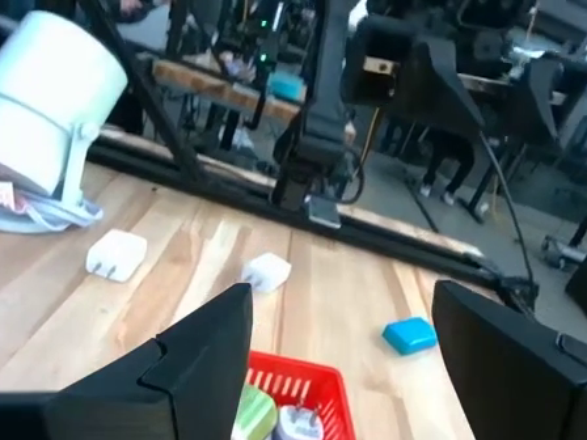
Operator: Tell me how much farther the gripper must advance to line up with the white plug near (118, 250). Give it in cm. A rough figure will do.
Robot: 27 cm.
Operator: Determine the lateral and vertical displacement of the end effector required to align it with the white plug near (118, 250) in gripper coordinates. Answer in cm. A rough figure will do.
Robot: 19 cm left, 10 cm down.
